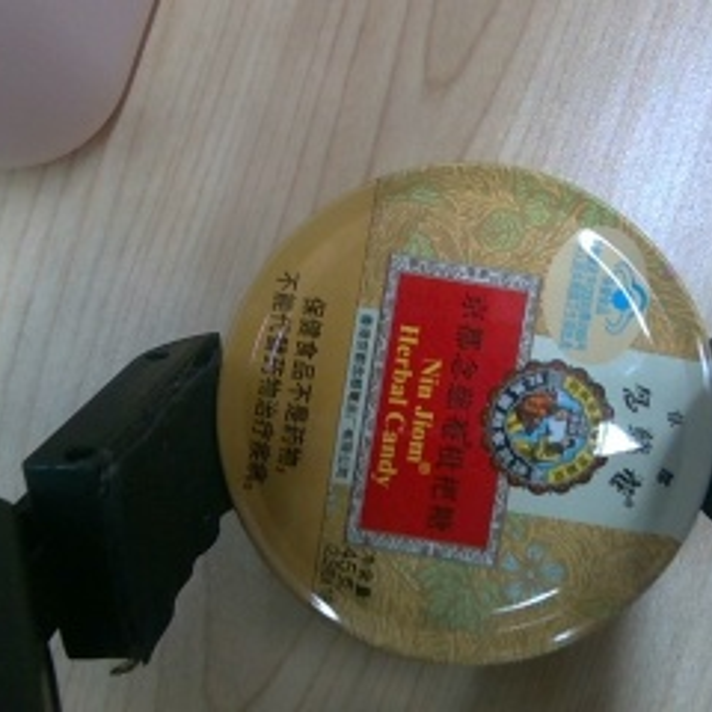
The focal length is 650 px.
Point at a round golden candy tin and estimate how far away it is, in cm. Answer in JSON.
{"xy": [467, 399], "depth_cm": 8.1}
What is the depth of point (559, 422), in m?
0.081
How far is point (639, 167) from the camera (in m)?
0.111
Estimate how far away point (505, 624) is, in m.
0.082
